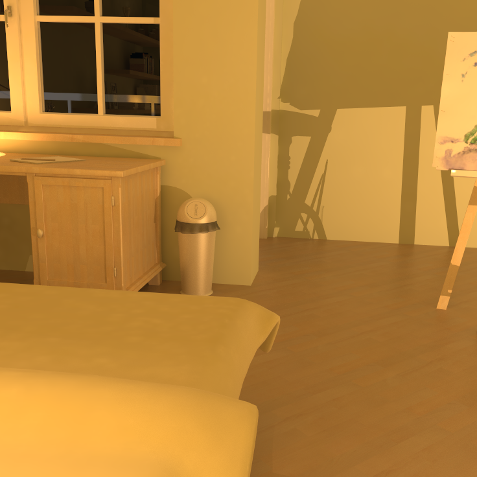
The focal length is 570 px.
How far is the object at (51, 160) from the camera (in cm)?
293.8
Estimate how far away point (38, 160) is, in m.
2.87
